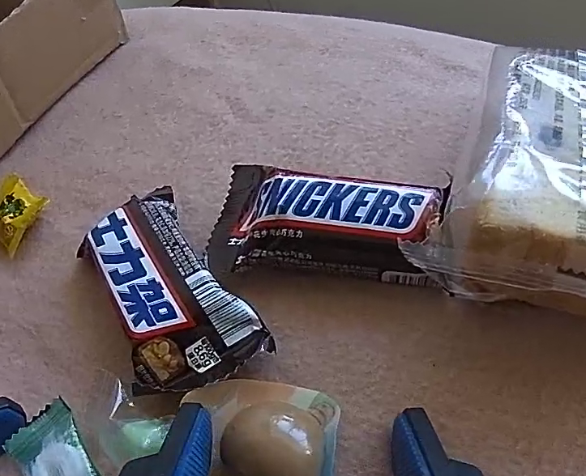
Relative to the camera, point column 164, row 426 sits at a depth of 13 centimeters.
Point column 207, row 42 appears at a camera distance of 26 centimeters.
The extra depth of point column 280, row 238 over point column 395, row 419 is 3 centimeters.
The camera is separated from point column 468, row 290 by 13 centimeters.
